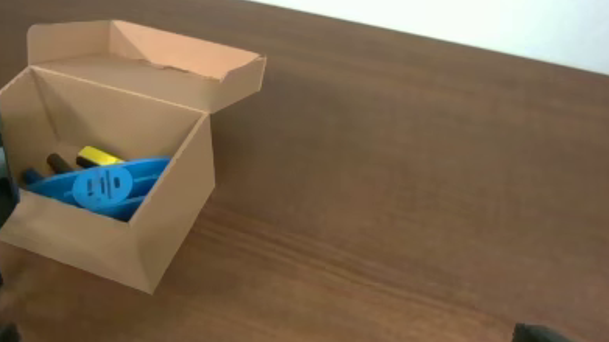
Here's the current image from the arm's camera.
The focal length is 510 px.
Is the point at 301,164 at less than 1000 millimetres from the camera?
Options: Yes | No
Yes
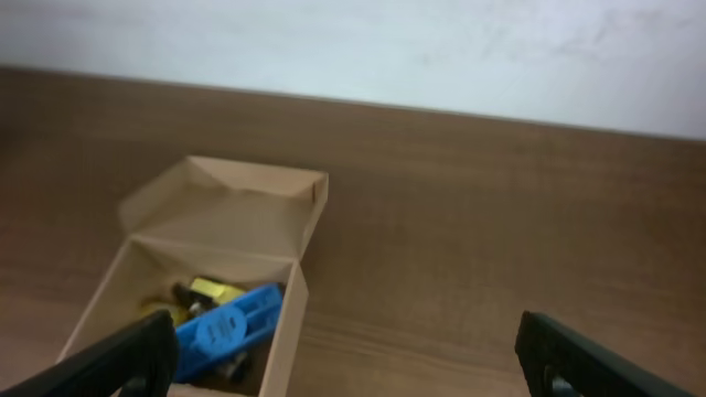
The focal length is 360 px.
Is the point at 193,341 at less than 290 millimetres from the camera?
Options: No | Yes
No
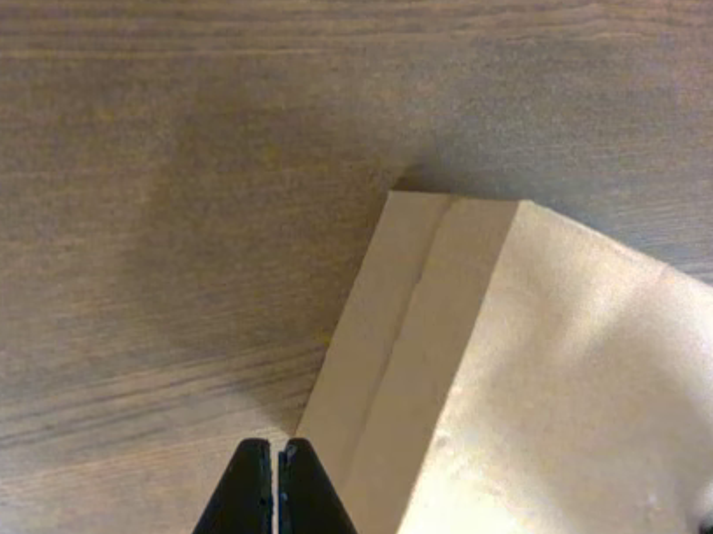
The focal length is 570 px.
Is the point at 519,77 at less than 100 millimetres from the camera?
Options: No | Yes
No
